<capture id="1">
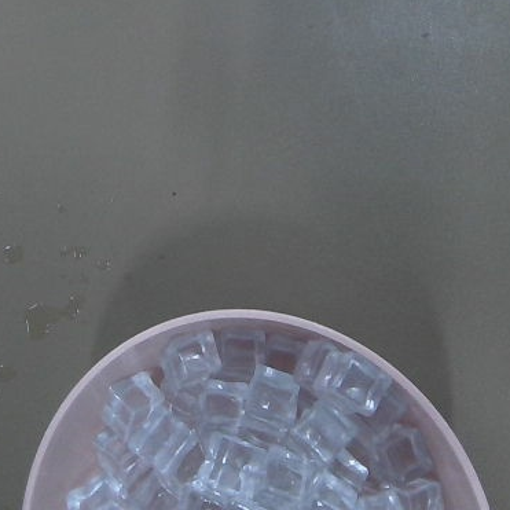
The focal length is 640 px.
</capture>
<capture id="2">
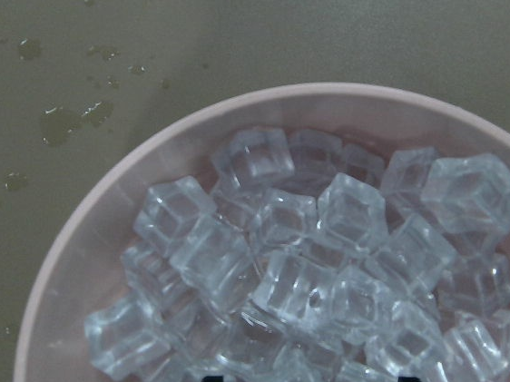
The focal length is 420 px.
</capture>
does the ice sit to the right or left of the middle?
left
